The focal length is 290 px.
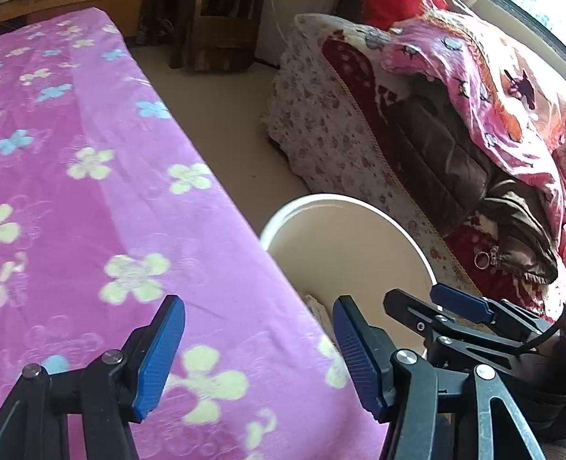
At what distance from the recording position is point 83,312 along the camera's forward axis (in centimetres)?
12.7

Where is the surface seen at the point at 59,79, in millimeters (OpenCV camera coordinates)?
(-260, -181, 231)

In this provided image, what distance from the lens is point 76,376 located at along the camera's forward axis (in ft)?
0.20

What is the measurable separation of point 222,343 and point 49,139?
0.733 feet

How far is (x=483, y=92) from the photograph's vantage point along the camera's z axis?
1.571ft

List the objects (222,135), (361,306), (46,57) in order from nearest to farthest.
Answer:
(46,57), (361,306), (222,135)

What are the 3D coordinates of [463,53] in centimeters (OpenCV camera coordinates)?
(38.6, -35.9, 43.2)

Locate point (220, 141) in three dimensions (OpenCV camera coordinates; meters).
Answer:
(-0.210, -0.304, 0.942)

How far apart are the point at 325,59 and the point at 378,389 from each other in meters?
0.70

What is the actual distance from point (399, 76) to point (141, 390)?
65.7cm

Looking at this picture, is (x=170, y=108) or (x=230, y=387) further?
(x=170, y=108)

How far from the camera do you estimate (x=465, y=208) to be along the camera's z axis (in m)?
0.49

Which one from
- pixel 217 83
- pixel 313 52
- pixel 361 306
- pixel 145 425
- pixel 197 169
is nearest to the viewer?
pixel 145 425

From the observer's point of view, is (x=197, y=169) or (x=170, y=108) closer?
(x=197, y=169)

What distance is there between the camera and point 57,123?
7.65 inches

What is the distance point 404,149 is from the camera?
0.54m

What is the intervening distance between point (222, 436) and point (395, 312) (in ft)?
0.43

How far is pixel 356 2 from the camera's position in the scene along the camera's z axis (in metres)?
1.06

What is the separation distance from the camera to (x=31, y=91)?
0.676ft

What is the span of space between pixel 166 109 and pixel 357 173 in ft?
1.79

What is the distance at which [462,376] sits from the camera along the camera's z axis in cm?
7.2

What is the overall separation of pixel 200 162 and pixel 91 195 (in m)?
0.09

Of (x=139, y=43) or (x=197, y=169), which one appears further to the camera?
(x=139, y=43)
